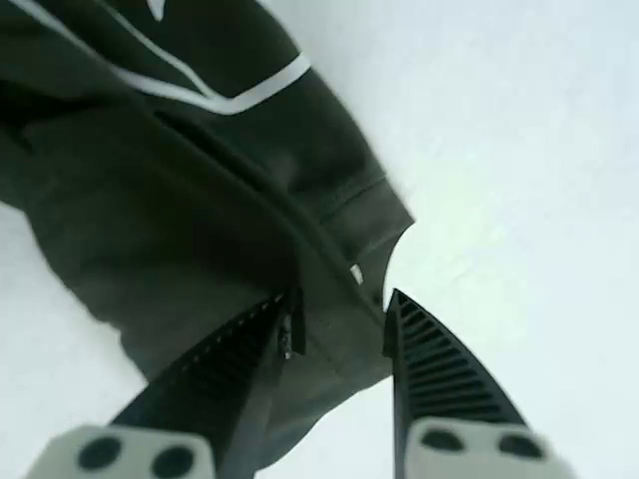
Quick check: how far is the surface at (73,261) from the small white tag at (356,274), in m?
Roughly 0.097 metres.
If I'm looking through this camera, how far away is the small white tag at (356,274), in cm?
I'd say 17.2 centimetres.
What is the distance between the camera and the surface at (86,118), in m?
Approximately 0.133 metres.
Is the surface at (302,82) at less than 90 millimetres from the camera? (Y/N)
N
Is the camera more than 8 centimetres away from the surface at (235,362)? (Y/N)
Y
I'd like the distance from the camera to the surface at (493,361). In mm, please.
Its depth is about 215 millimetres.
